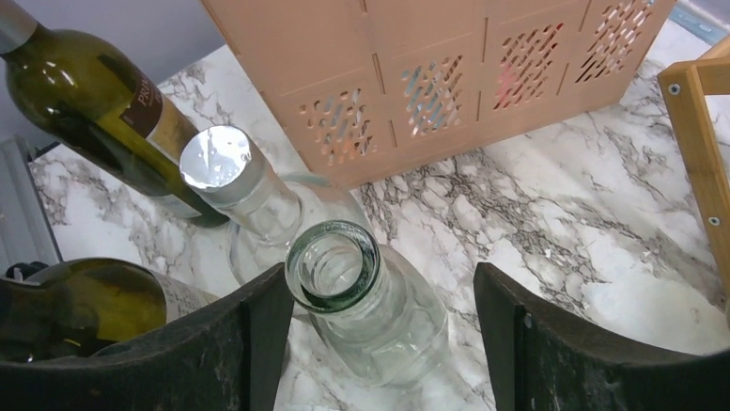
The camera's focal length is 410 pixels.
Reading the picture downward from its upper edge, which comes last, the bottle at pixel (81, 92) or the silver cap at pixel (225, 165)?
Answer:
the silver cap
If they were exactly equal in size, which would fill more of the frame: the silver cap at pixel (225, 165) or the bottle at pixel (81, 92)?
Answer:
the silver cap
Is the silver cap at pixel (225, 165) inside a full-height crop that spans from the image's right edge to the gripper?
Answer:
no
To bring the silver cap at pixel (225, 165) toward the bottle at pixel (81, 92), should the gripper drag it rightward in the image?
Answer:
no
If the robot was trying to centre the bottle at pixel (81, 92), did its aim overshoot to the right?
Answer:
yes
